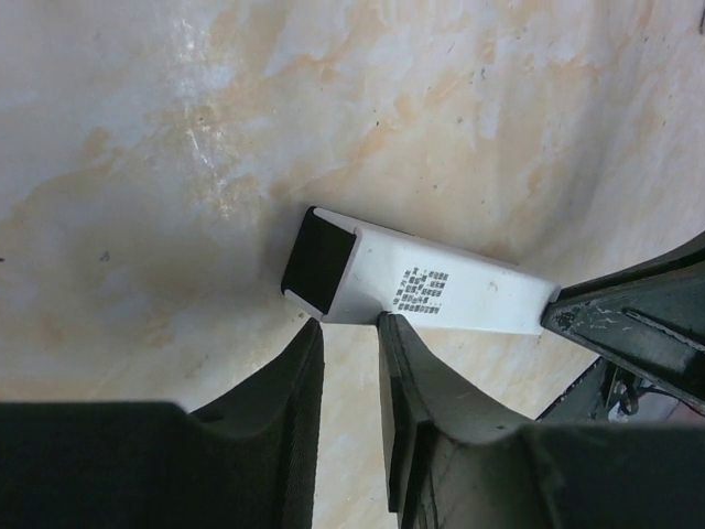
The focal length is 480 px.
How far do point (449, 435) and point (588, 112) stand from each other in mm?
229

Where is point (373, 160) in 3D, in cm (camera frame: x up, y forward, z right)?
(3.4, 15.6, 0.7)

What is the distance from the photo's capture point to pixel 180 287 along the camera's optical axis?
127mm

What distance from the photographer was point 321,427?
19.0 cm

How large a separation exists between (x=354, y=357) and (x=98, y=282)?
10.2 centimetres

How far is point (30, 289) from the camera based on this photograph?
0.103 meters

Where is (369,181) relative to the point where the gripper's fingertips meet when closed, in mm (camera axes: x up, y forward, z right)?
(47, 9, 4)

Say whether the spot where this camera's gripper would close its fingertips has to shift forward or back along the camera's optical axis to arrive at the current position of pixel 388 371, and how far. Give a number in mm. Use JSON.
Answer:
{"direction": "back", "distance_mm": 34}

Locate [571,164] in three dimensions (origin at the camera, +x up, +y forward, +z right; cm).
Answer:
(5.3, 24.9, 11.6)

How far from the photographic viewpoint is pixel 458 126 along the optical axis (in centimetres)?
17.8

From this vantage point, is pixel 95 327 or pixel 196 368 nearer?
pixel 95 327

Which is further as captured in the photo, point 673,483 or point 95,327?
point 95,327

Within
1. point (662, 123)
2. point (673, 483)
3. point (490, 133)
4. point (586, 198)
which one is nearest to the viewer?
point (673, 483)

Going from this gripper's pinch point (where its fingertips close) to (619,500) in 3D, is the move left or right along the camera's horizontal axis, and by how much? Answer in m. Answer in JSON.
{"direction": "right", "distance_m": 0.017}

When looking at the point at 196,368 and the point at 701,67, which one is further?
the point at 701,67

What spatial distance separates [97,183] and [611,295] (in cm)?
21.0

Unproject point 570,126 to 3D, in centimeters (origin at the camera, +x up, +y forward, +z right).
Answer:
(6.9, 23.4, 10.8)

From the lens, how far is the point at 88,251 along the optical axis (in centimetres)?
10.9

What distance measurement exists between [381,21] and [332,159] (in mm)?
42

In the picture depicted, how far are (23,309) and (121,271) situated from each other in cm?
2.1

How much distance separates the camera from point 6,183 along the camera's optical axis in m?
0.094

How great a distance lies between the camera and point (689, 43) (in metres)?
0.297

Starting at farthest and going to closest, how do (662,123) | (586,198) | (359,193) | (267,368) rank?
(662,123)
(586,198)
(359,193)
(267,368)

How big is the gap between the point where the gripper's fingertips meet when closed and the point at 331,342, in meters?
0.029

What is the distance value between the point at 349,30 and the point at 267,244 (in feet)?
0.212

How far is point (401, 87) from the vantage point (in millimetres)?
153

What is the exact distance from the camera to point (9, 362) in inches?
4.17
